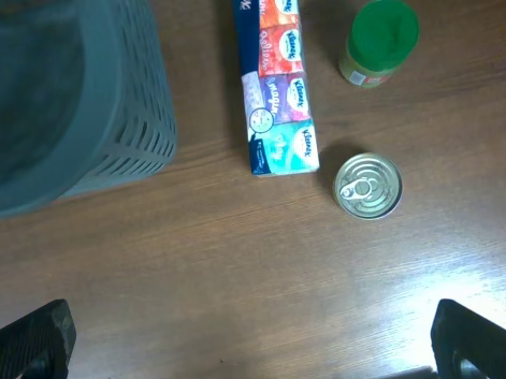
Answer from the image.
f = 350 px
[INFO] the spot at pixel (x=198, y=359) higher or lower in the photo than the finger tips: Lower.
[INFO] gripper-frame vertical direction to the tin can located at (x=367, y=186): Down.
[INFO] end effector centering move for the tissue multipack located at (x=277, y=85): 2.3 cm right, then 1.8 cm up.
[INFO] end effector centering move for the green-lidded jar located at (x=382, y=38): 12.6 cm right, then 6.6 cm up.
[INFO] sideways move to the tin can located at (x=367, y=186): 12.6 cm right.
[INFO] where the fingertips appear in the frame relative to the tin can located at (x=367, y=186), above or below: Below.
